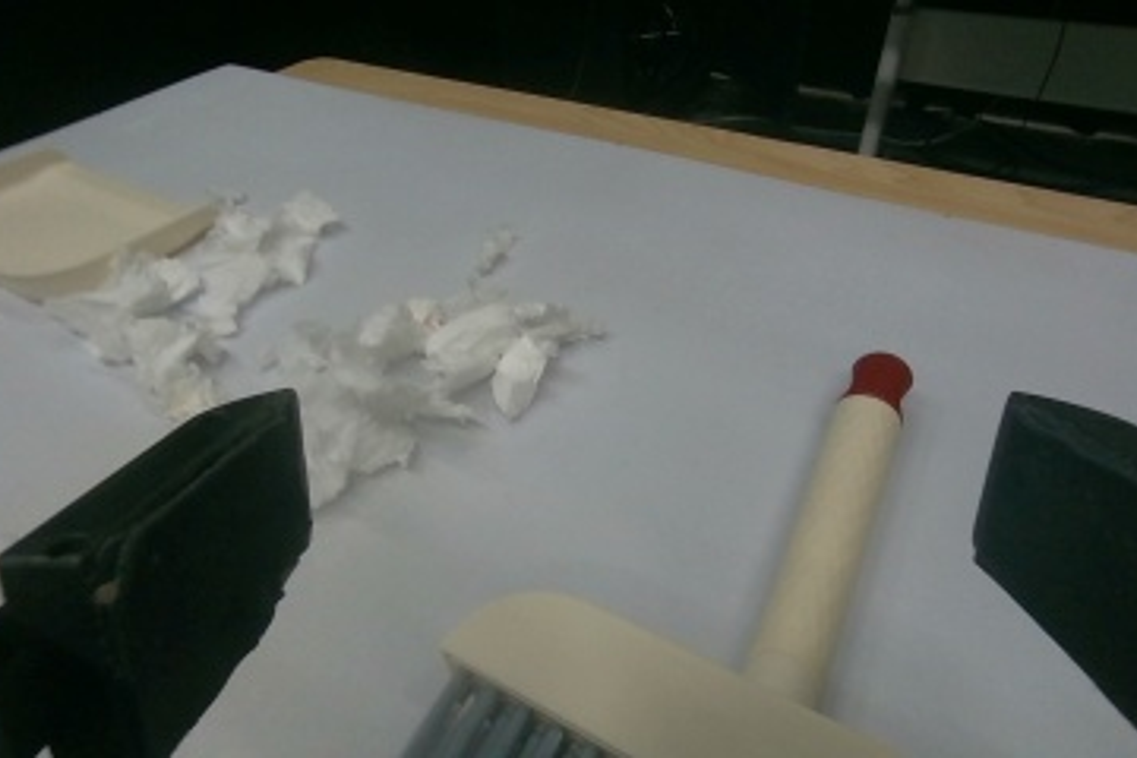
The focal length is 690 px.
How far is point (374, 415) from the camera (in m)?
0.26
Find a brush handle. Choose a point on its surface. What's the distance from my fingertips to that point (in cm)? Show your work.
Where the fingertips would meet: pixel (624, 418), depth ≈ 11.2 cm
Brush handle: pixel (816, 579), depth ≈ 19.6 cm
Ahead = object depth − fingertip depth = 19.6 − 11.2 = 8.4 cm
Right of the fingertips ≈ 6.1 cm
Down from the fingertips ≈ 5.1 cm
Straight-line distance = √(ahead² + right² + down²) = √(8.4² + 6.1² + 5.1²) = 11.6 cm
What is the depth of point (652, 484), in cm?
24.3
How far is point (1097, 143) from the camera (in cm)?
177.2
